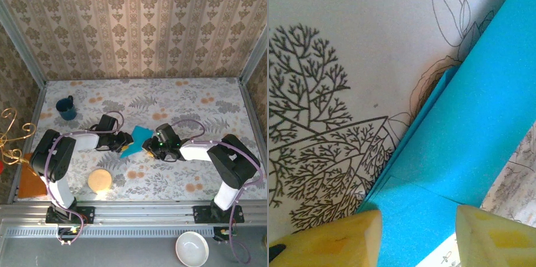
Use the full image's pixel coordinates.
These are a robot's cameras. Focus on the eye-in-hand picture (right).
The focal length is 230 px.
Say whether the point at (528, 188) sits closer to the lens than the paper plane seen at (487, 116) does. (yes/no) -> No.
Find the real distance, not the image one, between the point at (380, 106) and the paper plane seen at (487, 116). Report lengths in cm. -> 5.8
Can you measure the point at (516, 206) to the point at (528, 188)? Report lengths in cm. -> 2.4
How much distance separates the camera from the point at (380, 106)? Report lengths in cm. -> 7.6
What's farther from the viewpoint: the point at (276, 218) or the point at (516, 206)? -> point at (516, 206)
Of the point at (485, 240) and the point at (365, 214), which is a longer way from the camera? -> point at (365, 214)
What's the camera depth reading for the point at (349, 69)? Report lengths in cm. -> 6.5
